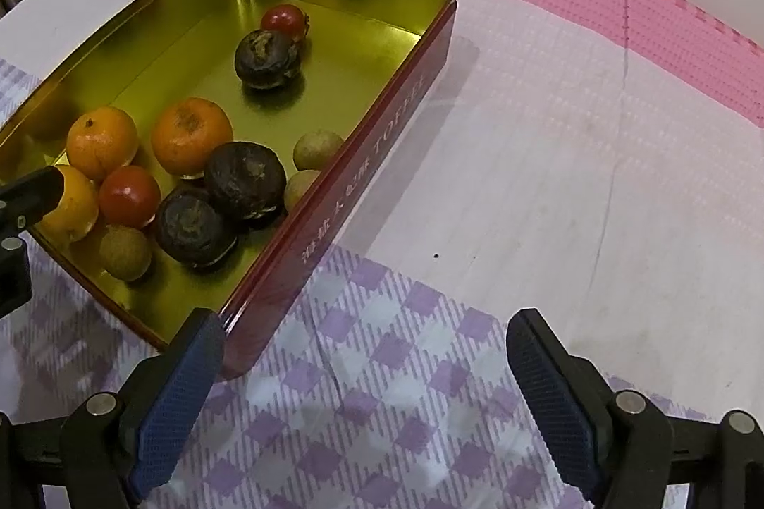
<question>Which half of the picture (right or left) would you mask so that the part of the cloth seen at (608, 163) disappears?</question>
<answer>right</answer>
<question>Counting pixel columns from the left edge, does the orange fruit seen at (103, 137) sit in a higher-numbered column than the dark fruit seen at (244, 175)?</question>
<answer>no</answer>
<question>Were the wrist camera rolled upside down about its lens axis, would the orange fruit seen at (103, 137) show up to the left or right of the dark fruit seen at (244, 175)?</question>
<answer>right</answer>
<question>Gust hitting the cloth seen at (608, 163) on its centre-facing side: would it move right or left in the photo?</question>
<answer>right</answer>
